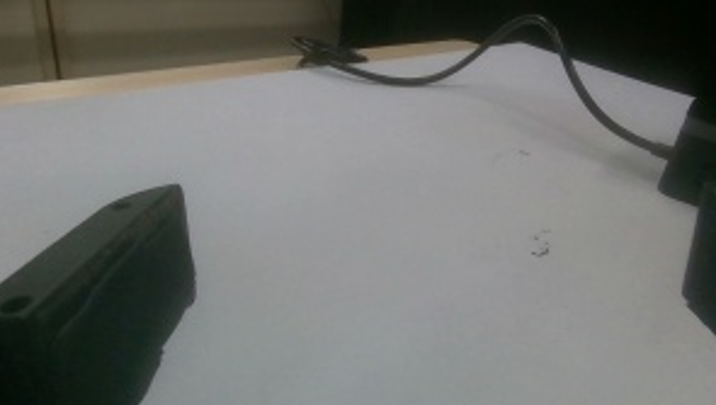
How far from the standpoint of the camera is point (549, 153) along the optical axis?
38.2 centimetres

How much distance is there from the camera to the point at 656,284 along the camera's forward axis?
0.256m

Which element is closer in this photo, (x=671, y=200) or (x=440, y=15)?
(x=671, y=200)

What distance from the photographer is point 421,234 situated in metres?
0.273

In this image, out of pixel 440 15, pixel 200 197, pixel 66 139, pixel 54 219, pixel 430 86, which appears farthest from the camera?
pixel 440 15

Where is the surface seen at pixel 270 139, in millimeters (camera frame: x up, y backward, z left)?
(42, -350, 57)

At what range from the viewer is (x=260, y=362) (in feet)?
0.629

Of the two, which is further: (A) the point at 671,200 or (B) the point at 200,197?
(A) the point at 671,200

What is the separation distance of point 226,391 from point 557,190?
24.2cm

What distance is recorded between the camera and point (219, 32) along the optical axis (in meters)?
1.570

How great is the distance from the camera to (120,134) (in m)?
0.332

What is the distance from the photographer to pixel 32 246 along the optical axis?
0.231 m

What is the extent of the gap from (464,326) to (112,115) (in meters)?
0.273

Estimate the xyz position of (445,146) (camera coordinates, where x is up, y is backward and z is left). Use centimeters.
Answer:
(4.0, -37.2, -6.3)

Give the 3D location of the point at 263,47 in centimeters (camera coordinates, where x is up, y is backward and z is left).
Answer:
(50.4, -168.8, 30.4)

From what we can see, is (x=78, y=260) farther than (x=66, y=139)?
No

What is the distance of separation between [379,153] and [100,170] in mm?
166

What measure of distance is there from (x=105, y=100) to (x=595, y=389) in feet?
1.152

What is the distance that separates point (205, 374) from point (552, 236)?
19.2 cm

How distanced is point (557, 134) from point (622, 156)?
0.173 feet

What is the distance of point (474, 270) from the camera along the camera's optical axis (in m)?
0.252

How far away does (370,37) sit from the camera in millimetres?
1415

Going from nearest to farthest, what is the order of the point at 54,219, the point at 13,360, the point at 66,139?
the point at 13,360 < the point at 54,219 < the point at 66,139
